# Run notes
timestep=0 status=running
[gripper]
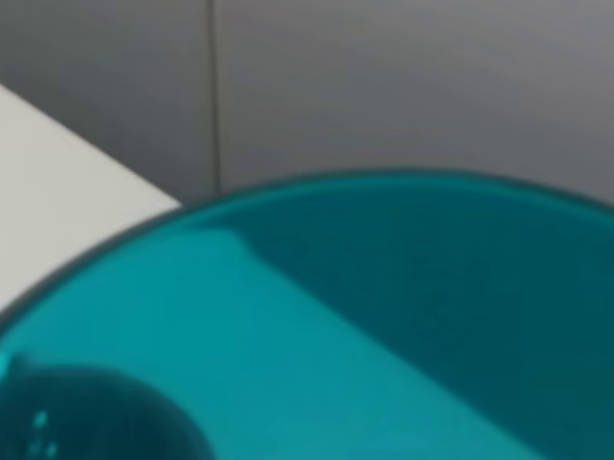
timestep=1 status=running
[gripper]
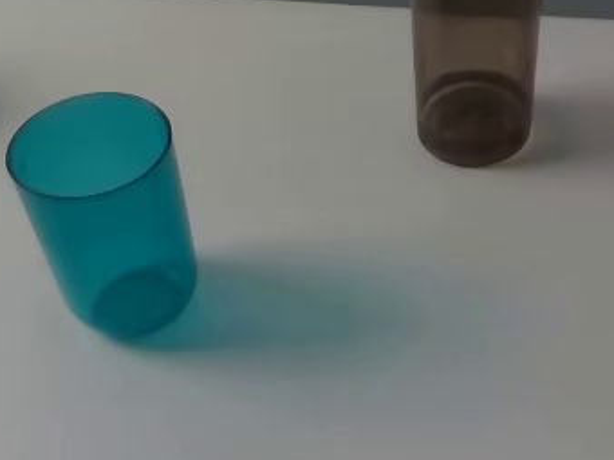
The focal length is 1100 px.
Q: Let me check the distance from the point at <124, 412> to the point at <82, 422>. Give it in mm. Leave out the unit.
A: 18
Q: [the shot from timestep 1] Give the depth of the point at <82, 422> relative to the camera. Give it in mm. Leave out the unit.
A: 489
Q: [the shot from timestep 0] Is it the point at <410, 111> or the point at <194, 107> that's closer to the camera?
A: point at <410, 111>
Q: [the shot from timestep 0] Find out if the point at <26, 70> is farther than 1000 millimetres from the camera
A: No
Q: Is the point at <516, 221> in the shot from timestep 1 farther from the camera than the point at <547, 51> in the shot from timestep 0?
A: Yes
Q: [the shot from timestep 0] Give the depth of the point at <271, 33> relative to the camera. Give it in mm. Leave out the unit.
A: 522
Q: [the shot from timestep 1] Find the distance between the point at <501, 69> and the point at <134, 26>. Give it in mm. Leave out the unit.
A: 252
